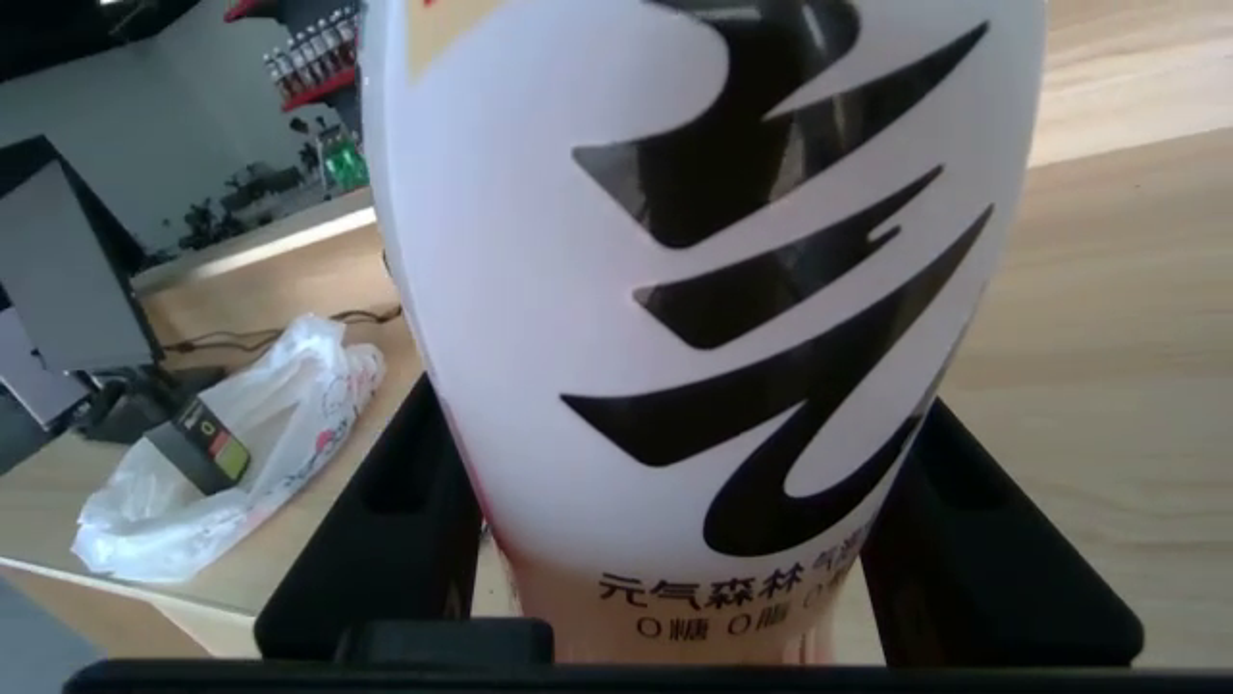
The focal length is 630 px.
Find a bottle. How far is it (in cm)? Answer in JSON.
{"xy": [696, 292], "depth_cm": 5.7}
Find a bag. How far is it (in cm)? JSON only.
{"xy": [157, 529], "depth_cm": 51.4}
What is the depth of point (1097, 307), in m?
0.40
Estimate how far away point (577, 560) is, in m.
0.08
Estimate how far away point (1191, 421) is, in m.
0.30
